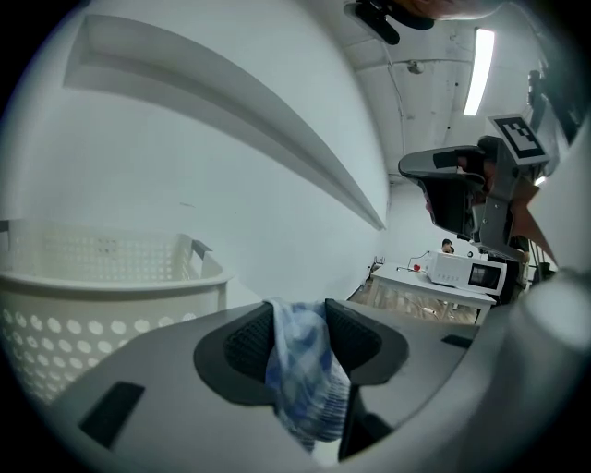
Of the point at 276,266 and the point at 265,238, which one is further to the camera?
the point at 276,266

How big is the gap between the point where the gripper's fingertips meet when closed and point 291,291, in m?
0.803

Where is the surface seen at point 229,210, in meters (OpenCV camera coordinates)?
(-0.252, -0.091, 0.484)

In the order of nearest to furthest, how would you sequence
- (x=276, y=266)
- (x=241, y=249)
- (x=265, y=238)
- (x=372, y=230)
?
(x=241, y=249), (x=265, y=238), (x=276, y=266), (x=372, y=230)

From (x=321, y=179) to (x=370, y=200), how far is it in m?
0.979

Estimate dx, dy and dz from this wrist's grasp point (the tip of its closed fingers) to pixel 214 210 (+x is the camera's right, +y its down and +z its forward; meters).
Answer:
(-0.295, -0.139, 0.331)

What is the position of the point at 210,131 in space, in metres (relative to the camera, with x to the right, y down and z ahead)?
(-0.299, -0.354, 0.367)

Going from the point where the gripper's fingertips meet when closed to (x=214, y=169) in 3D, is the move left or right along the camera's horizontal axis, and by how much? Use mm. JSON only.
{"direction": "left", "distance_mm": 293}

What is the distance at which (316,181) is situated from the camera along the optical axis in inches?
35.32

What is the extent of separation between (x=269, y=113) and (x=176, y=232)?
0.565 m

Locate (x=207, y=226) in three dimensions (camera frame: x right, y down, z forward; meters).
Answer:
(-0.308, -0.027, 0.429)

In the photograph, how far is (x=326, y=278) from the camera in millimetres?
1230

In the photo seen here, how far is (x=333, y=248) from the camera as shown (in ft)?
4.118

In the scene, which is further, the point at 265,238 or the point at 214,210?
the point at 265,238

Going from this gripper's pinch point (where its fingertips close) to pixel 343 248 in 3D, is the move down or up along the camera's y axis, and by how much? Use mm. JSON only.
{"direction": "down", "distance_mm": 90}

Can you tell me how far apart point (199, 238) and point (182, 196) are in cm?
14.7

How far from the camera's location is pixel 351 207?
1506 mm

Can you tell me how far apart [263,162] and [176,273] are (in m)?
0.531

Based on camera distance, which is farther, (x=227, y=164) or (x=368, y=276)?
(x=368, y=276)

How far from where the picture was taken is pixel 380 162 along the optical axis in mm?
2184

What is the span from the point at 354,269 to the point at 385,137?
2577 millimetres

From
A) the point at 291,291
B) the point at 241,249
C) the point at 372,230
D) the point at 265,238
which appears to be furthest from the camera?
the point at 372,230

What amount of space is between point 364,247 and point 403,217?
8.994ft

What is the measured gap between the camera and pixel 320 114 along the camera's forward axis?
576mm

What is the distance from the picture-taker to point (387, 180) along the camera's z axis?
323.6cm

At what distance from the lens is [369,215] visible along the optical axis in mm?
2379

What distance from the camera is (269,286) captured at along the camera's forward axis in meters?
0.696
